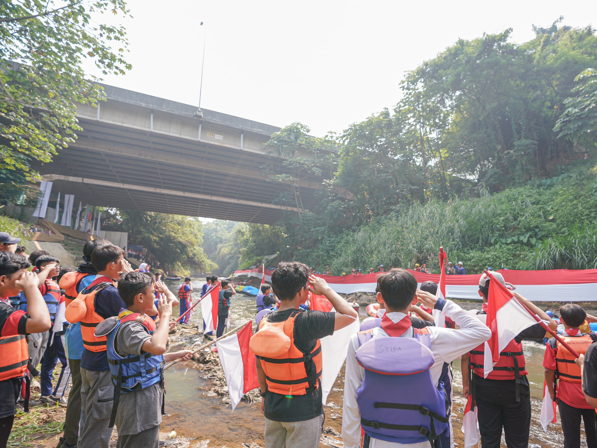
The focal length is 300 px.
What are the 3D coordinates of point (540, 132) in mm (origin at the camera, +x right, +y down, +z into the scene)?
(13543, -5127, 16232)

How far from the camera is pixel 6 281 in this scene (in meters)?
2.35

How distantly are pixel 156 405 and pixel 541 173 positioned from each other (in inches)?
803

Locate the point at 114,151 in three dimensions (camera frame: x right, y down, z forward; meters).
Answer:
(-11.83, -4.67, 20.04)

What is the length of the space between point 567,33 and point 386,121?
11.2 meters

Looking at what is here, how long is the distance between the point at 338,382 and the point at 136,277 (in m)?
4.79

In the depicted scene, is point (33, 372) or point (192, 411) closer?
point (33, 372)

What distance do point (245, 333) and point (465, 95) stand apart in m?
19.5

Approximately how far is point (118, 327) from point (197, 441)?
2300mm

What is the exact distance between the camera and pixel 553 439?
365cm

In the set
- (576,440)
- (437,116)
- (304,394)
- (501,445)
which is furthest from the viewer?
(437,116)

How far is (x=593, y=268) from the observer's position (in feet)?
27.5

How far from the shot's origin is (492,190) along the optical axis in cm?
1692

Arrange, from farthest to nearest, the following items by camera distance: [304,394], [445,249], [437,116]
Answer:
[437,116] → [445,249] → [304,394]

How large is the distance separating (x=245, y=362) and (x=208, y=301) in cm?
351

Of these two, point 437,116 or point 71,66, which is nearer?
point 71,66

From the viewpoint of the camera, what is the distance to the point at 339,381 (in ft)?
19.2

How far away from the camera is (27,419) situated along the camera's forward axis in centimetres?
394

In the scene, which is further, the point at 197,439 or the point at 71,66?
the point at 71,66

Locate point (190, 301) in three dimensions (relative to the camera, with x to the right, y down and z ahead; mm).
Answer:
(-3631, 2628, 10404)

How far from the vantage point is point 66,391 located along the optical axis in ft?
16.9

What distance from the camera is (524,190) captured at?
14.0m

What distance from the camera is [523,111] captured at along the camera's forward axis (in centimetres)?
1593
